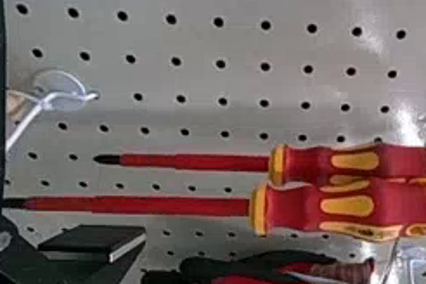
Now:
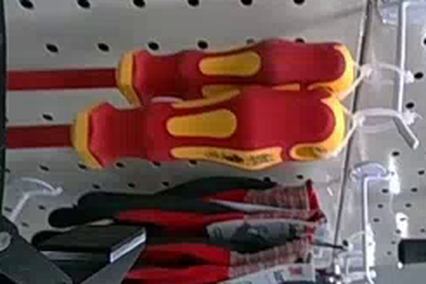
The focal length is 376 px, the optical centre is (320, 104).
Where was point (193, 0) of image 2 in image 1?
[304, 105]
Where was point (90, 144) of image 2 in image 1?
[265, 216]
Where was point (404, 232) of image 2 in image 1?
out of view
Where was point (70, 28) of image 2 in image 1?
[204, 118]
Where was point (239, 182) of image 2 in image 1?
[306, 256]
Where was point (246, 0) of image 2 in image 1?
[344, 107]
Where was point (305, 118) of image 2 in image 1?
[421, 205]
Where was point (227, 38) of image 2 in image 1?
[323, 134]
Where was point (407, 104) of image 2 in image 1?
out of view
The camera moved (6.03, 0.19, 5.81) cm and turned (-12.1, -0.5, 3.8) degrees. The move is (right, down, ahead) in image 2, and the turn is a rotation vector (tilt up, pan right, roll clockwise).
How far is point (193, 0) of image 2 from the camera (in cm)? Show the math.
In image 1: (304, 105)
Lens distortion: small
With the camera's turn undone = (304, 105) rotated by (12.1, 0.5, -3.8) degrees = (304, 25)
Shift in x = 304 − 193 = 111 px
Pixels from centre = 304 − 320 = -16 px
Depth = (focal length × move right − pixels from centre × move ahead) ÷ shift = (376 × 6.03 − (-16) × 5.81) ÷ 111 = (2267.28 − (-92.96)) ÷ 111 = 2360.24 ÷ 111 = 21.3 cm
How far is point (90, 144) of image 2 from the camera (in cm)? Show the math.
In image 1: (265, 216)
Lens distortion: small
With the camera's turn undone = (265, 216) rotated by (12.1, 0.5, -3.8) degrees = (275, 137)
Shift in x = 275 − 90 = 185 px
Pixels from centre = 275 − 320 = -45 px
Depth = (focal length × move right − pixels from centre × move ahead) ÷ shift = (376 × 6.03 − (-45) × 5.81) ÷ 185 = (2267.28 − (-261.45)) ÷ 185 = 2528.73 ÷ 185 = 13.7 cm
